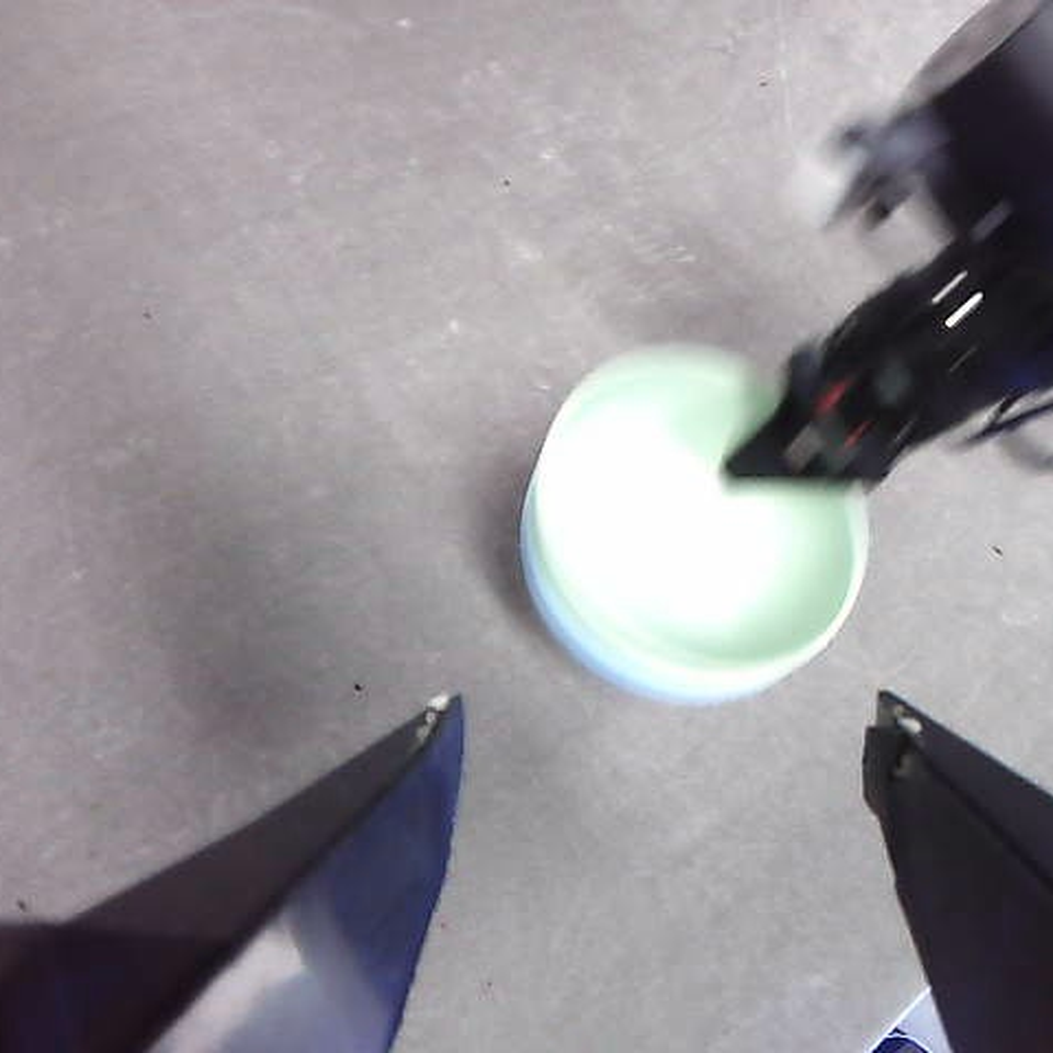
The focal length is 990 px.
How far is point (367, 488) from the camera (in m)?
0.51
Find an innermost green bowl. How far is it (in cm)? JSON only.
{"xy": [698, 569], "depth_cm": 40.8}
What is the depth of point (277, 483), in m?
0.50
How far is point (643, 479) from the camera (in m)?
0.41
